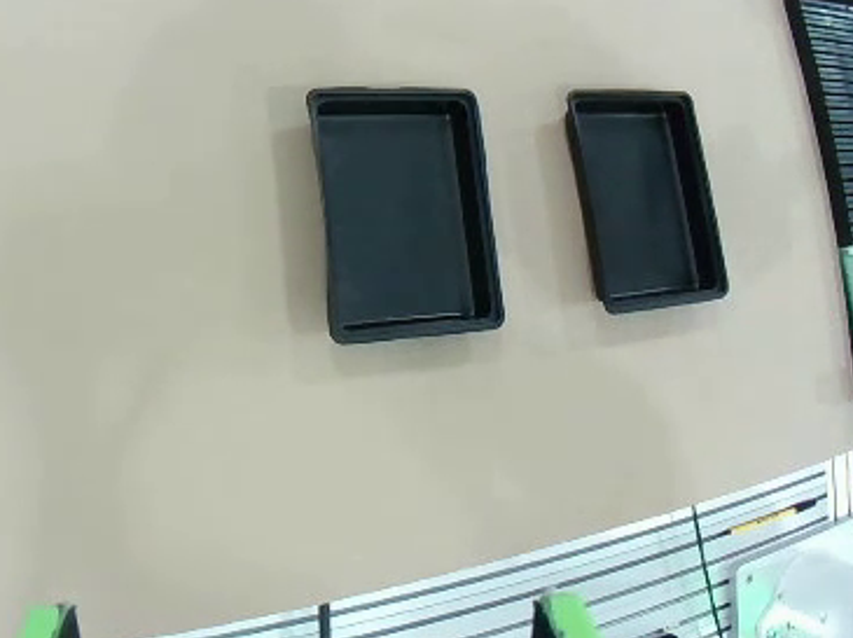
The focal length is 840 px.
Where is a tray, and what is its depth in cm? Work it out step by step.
Location: (412, 265)
Opposite edges: (325, 217), (488, 201)
Apparent span = sqrt((488 - 325)**2 + (217 - 201)**2) = 164 px
Actual span ~ 12.8 cm
Depth = focal length * actual span / apparent span = 840 * 12.8 / 164 = 65.6 cm
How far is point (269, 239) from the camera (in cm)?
62.1
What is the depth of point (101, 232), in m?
0.591
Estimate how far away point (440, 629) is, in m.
0.790
